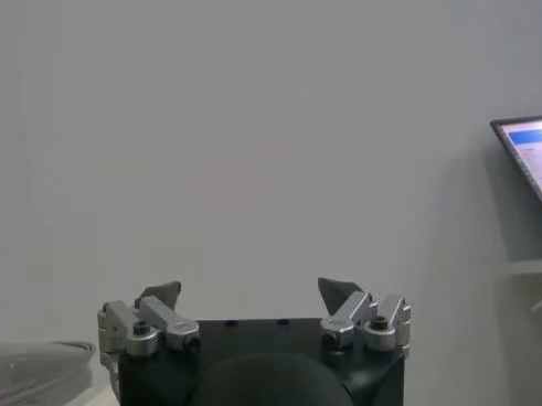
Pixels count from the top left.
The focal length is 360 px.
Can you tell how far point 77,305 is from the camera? 55.7 centimeters
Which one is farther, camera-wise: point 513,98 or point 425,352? point 513,98
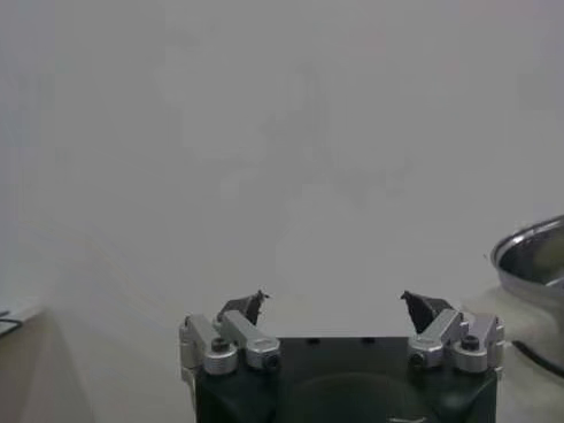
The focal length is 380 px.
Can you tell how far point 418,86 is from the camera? 60.1 centimeters
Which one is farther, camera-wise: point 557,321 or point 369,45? point 369,45
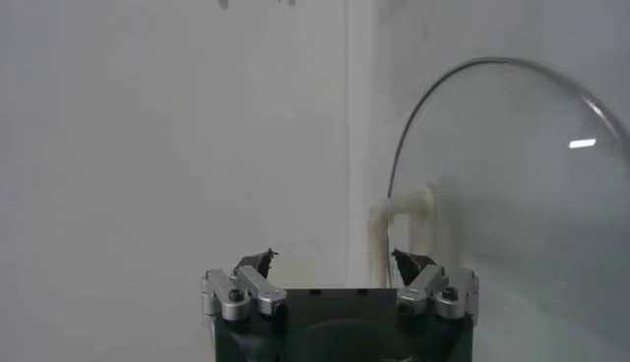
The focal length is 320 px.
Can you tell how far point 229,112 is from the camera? 56.7 centimeters
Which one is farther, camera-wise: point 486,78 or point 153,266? point 153,266
